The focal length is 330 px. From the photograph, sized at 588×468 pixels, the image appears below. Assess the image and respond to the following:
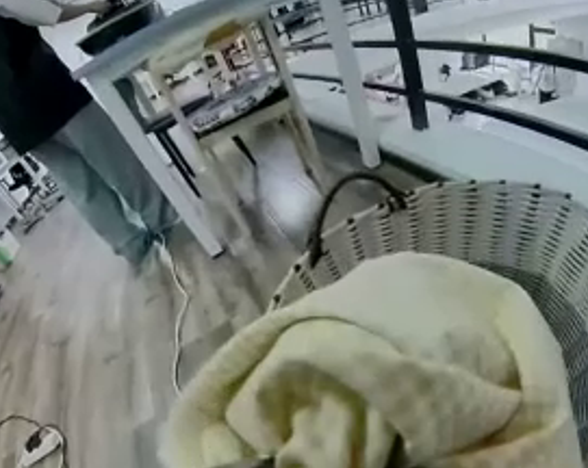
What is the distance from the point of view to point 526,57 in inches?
25.53

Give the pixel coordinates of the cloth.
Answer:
[367, 384]

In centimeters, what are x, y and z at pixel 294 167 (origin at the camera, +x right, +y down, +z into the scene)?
(-0.2, -32.4, 162.7)

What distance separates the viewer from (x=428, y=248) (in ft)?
1.322

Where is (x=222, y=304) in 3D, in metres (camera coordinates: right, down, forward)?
(-0.235, 0.223, 1.040)

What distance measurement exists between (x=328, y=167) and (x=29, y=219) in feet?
13.289

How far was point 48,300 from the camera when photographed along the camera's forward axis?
1674 millimetres

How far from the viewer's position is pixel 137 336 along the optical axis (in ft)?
3.534

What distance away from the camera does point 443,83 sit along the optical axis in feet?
15.380

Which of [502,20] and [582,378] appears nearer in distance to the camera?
[582,378]

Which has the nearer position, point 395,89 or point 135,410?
point 135,410

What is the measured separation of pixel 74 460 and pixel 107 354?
1.292 ft

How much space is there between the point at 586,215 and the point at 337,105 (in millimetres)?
1616

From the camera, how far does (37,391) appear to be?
3.545ft

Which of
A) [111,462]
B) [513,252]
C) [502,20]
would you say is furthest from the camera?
[502,20]

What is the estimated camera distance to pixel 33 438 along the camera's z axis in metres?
0.832

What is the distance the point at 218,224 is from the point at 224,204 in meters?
0.158

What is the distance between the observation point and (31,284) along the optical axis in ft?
6.598
